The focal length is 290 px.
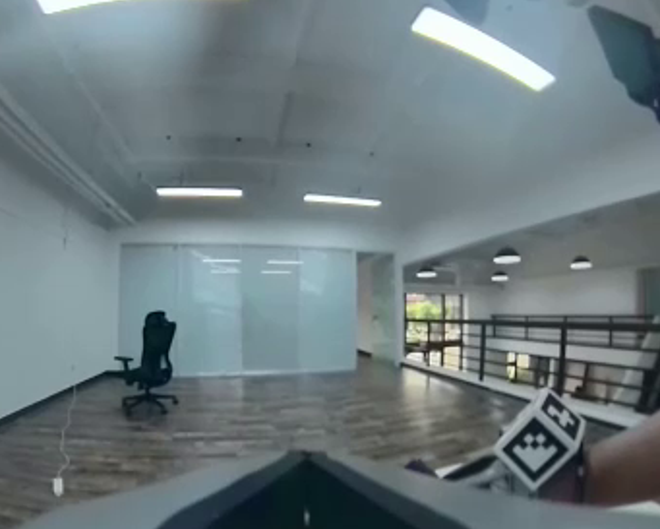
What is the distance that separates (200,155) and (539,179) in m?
4.207

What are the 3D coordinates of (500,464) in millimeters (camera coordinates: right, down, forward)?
(203, 218, 267)

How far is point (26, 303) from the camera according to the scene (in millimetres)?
2006

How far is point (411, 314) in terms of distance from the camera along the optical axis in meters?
5.079

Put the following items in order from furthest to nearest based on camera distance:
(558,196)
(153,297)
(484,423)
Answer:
(153,297)
(558,196)
(484,423)

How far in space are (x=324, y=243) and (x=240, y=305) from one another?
1754 mm

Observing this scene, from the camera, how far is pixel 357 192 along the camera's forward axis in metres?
5.207

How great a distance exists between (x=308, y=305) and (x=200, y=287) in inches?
69.83

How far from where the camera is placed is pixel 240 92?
2.951 m

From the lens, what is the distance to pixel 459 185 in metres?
4.160

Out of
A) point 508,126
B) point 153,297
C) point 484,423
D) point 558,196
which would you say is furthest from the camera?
point 153,297

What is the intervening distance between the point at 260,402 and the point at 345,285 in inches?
102.96

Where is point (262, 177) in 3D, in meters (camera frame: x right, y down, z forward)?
(-1.070, -1.432, 4.663)

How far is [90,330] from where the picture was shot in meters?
3.141

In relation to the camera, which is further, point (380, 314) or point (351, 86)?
point (380, 314)

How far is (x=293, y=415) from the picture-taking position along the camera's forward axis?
260.9 cm

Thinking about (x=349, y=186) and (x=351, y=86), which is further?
(x=349, y=186)

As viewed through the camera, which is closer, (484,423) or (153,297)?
(484,423)

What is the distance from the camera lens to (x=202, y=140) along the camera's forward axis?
3675 mm

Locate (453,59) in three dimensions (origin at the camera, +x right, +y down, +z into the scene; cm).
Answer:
(122.5, -202.7, 258.1)

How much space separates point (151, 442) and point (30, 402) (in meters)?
1.618

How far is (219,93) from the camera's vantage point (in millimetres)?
2926

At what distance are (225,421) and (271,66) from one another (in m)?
3.471
